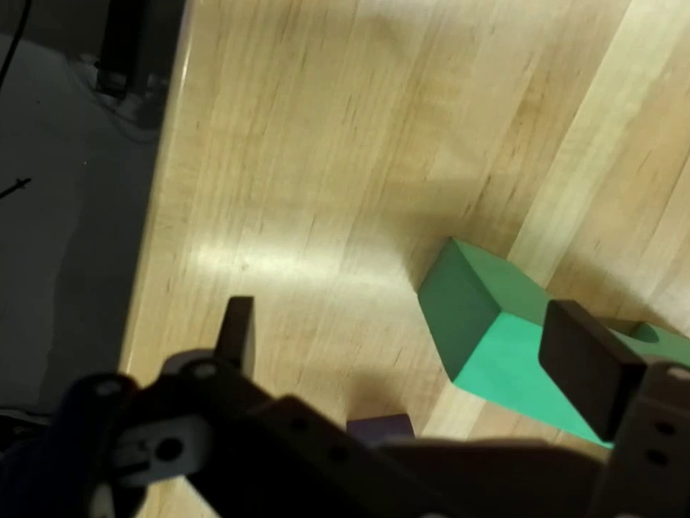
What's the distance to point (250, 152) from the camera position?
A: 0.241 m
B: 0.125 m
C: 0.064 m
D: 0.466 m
A
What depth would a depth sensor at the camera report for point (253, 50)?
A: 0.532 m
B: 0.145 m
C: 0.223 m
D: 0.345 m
C
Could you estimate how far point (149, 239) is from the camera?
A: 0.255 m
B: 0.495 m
A
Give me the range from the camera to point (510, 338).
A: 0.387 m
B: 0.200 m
B
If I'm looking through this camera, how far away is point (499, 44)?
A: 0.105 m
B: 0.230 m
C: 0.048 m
B
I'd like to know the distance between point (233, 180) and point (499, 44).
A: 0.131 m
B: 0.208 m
A
